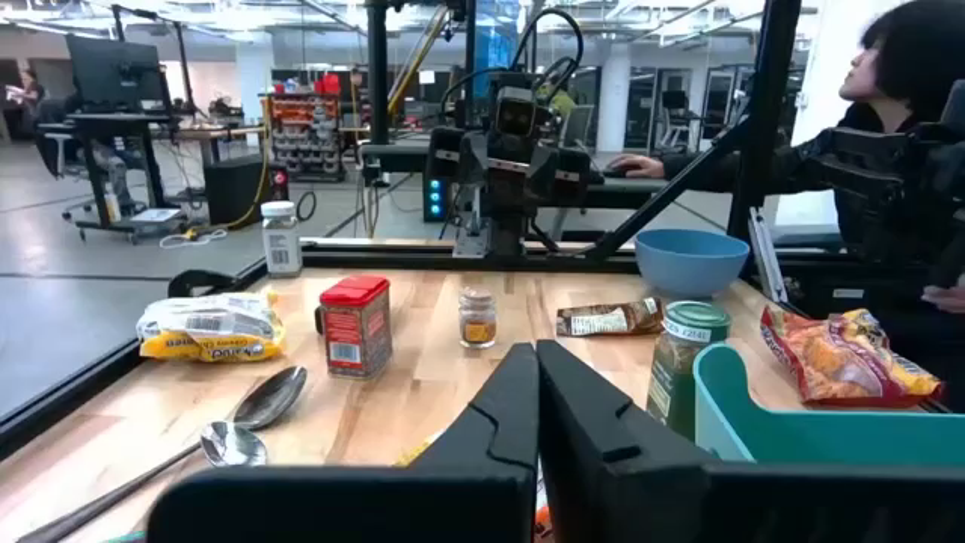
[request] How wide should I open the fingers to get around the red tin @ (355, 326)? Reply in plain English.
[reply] The width of the red tin @ (355, 326) is 0.068 m.
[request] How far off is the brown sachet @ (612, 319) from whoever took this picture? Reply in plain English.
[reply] Judging by eye, the brown sachet @ (612, 319) is 0.562 m from the camera.
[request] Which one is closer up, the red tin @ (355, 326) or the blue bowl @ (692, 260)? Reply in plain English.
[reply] In this photo, of the red tin @ (355, 326) and the blue bowl @ (692, 260), the one closer to the camera is the red tin.
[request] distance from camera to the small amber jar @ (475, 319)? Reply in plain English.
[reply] The small amber jar @ (475, 319) lies at roughly 0.514 m from the camera.
